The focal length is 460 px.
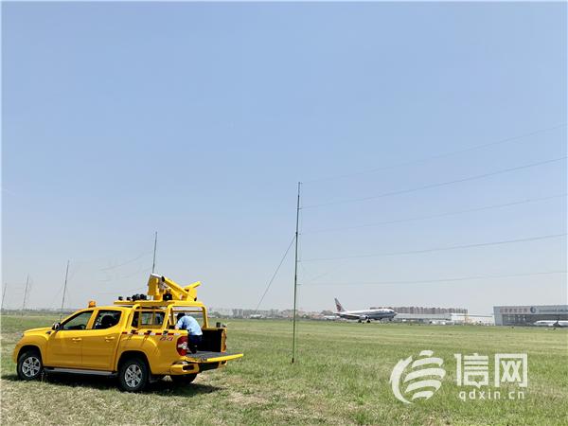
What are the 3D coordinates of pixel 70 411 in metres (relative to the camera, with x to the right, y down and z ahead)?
(-4.08, 3.79, 8.77)

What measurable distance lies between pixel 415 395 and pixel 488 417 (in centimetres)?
242

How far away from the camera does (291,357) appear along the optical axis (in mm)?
20031

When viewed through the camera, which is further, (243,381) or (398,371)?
(398,371)

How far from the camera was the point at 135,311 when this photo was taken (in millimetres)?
11664

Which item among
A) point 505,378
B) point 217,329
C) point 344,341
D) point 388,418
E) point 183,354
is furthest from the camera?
point 344,341

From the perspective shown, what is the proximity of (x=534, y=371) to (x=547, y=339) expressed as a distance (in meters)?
38.8

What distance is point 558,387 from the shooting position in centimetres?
1322

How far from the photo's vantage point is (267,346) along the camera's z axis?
2686 cm

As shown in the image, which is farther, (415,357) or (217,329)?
(415,357)

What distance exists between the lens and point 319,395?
36.4ft

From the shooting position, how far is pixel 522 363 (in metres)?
19.8

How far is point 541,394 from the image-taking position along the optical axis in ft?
39.0

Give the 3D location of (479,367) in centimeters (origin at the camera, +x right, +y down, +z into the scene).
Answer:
(765, 606, 1794)

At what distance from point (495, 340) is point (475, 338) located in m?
3.95

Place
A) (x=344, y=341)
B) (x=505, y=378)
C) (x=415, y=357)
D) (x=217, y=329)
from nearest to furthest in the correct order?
(x=217, y=329) → (x=505, y=378) → (x=415, y=357) → (x=344, y=341)

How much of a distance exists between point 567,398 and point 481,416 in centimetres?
398

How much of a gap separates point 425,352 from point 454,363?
6195mm

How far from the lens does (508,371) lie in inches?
688

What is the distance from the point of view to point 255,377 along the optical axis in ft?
45.2

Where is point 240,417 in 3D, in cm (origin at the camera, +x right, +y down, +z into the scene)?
(-83, 393, 882)

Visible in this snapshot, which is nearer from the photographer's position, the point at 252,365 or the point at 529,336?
the point at 252,365

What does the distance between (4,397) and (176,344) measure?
12.2ft
